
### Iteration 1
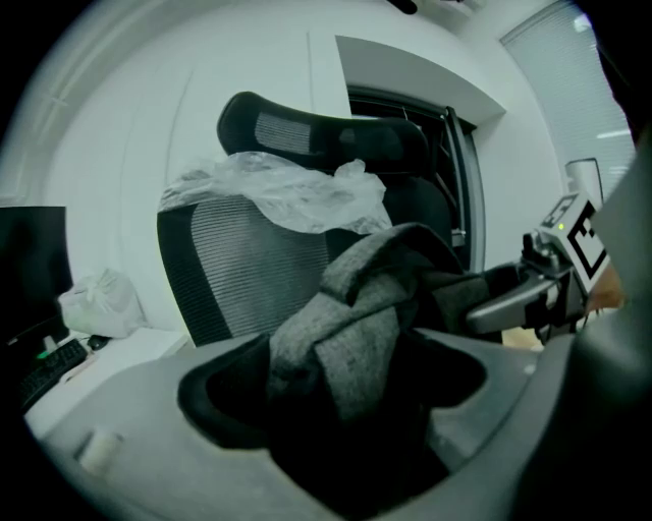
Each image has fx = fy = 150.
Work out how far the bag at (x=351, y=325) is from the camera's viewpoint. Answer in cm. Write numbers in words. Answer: eight centimetres
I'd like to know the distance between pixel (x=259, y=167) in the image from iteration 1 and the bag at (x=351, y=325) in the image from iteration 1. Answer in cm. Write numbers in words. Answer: nineteen centimetres
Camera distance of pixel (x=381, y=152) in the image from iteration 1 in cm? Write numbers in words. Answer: twenty-four centimetres

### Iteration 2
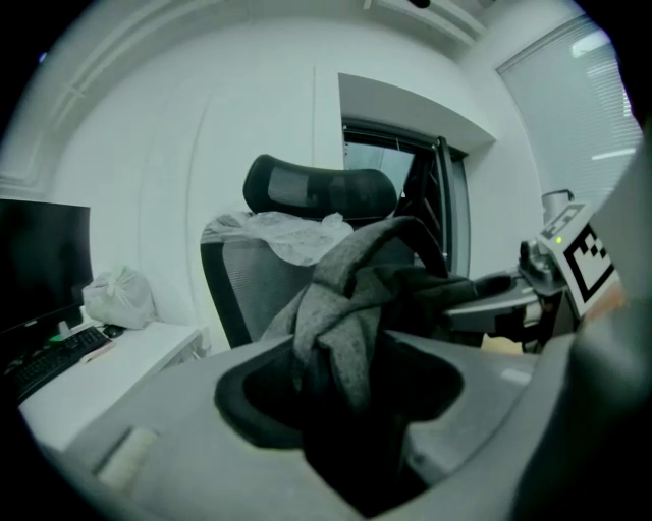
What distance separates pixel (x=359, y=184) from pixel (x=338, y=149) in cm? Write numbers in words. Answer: nineteen centimetres
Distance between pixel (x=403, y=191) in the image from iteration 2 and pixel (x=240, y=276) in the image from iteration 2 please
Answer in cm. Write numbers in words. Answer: one hundred thirty-three centimetres
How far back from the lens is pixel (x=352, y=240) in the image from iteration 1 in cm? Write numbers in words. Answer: twenty-one centimetres
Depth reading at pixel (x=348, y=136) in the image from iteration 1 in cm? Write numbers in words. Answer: twenty-three centimetres
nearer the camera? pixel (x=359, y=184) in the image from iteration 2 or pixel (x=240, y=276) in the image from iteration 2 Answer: pixel (x=240, y=276) in the image from iteration 2
